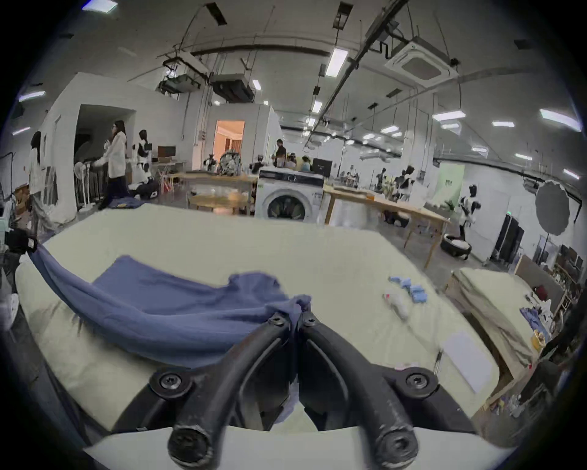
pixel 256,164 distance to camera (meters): 2.7
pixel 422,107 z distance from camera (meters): 4.1
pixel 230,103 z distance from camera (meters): 5.0
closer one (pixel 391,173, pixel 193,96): pixel 193,96
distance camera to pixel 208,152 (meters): 5.6
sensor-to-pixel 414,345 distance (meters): 0.3
